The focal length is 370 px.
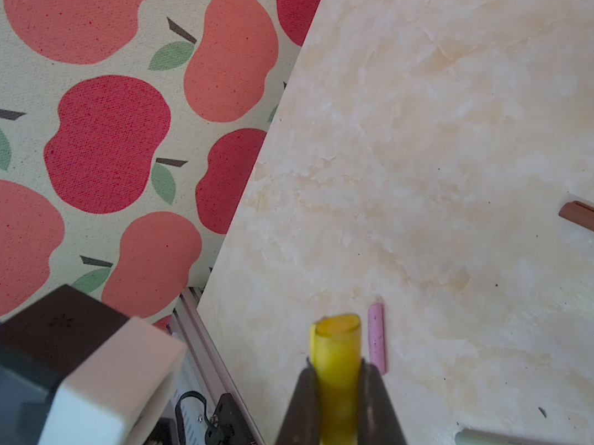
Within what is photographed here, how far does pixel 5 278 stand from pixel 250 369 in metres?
0.341

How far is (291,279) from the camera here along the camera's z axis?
1.556 feet

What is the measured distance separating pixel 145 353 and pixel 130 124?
0.479 m

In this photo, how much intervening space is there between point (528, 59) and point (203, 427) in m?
0.576

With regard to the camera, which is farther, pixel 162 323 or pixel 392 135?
pixel 162 323

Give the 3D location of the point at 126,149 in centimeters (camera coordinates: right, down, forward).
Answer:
(-23.7, -10.2, 54.5)

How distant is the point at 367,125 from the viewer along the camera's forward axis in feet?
1.357

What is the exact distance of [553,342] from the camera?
24.9 cm

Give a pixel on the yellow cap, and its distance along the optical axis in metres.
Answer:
[338, 404], 0.081 metres

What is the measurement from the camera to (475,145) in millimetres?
309

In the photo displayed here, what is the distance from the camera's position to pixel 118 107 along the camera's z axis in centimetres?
51.7

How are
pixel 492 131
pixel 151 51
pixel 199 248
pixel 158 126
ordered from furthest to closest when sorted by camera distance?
pixel 199 248 > pixel 158 126 > pixel 151 51 > pixel 492 131

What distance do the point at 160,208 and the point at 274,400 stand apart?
0.319m

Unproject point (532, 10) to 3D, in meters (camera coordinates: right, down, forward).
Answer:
(0.206, -0.173, 0.283)

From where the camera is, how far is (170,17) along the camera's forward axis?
19.68 inches

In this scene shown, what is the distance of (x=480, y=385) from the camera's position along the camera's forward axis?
0.284m

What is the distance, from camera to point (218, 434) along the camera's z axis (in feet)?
1.692

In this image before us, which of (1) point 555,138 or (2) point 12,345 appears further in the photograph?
(1) point 555,138
